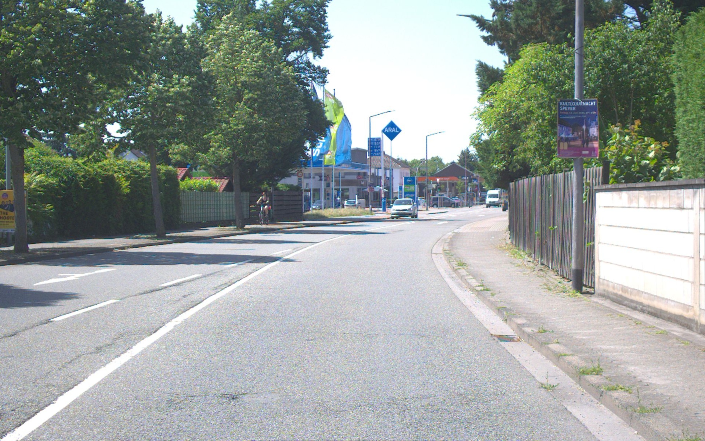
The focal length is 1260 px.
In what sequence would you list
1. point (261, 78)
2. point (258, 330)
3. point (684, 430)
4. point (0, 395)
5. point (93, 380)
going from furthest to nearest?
point (261, 78) → point (258, 330) → point (93, 380) → point (0, 395) → point (684, 430)

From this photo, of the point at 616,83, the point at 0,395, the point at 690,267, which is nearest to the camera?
the point at 0,395

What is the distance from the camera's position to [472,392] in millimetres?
9950

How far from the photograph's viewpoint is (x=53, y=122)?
2877cm

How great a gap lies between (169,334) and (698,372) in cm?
591

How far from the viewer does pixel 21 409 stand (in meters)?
8.99

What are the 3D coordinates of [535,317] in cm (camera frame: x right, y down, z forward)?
(225, 122, 1530)

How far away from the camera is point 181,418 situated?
8.64m

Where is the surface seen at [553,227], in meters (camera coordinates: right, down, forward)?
(4.18, 0.23, 25.84)

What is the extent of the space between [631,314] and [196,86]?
27920mm

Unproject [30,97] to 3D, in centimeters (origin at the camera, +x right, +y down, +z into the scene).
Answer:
(-771, -284, 3033)

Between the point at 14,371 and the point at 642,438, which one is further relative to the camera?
the point at 14,371

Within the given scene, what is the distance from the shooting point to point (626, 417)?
8.77 meters

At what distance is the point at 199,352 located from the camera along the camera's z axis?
482 inches

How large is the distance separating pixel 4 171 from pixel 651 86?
2629 cm

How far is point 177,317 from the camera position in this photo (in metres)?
15.7

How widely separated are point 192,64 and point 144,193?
261 inches

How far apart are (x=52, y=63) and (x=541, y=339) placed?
58.2 ft

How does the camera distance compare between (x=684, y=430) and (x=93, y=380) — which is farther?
(x=93, y=380)

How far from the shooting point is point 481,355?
12.3m

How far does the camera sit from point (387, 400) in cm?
947

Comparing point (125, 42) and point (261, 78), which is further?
point (261, 78)

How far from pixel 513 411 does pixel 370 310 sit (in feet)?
26.0
